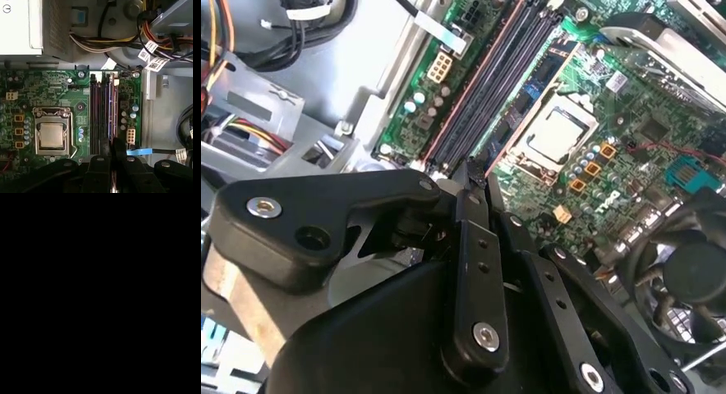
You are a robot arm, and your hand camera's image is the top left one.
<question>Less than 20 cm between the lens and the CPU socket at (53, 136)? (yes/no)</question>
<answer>no</answer>
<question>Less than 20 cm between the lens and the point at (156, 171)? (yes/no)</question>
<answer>yes</answer>
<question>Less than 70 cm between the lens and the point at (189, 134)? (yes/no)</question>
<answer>yes</answer>
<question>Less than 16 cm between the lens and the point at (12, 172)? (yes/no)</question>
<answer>no</answer>
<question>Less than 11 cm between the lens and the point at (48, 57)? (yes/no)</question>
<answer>no</answer>
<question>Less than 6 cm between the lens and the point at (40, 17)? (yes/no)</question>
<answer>no</answer>
